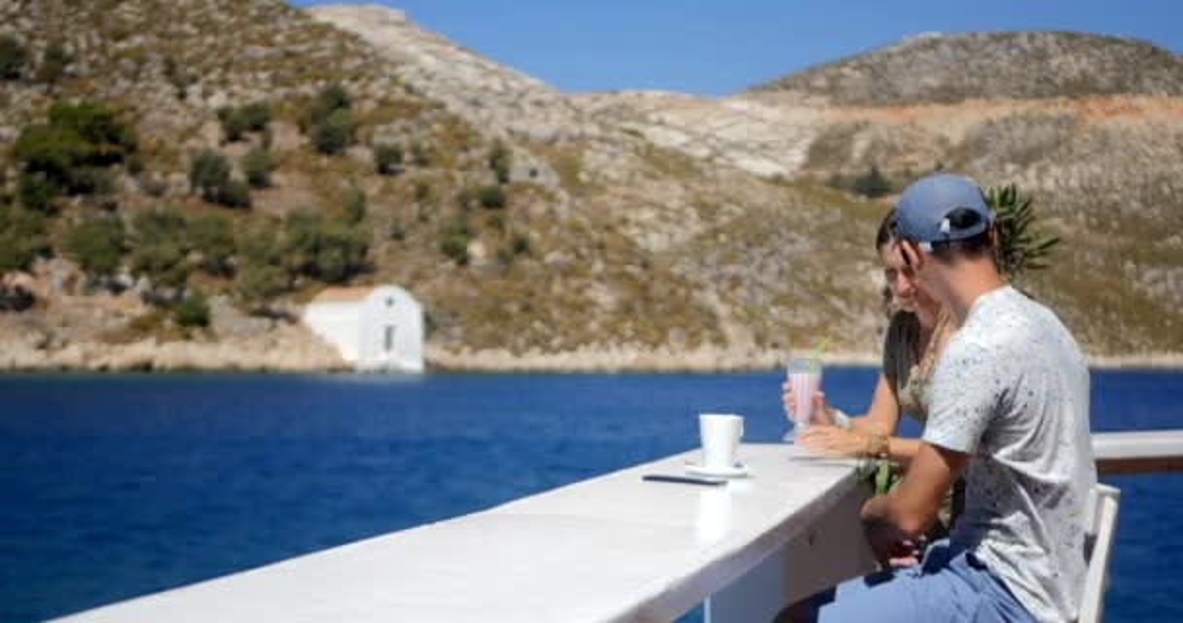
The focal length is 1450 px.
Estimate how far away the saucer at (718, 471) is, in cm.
264.0
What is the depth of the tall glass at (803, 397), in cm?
301.4
